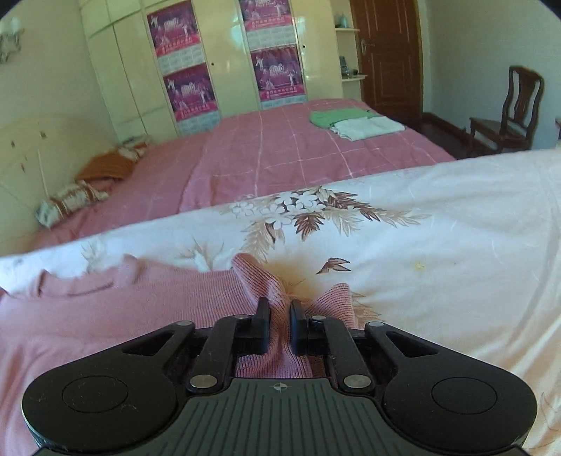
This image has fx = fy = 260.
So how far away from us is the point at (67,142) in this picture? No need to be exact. Looks like 1.22 m.
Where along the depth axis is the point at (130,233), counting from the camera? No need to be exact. Maybe 0.27 m.
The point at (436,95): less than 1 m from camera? no
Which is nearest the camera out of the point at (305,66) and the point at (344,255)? The nearer one is the point at (344,255).
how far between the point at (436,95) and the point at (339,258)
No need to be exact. It comes to 3.22 m.
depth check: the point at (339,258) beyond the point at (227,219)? no
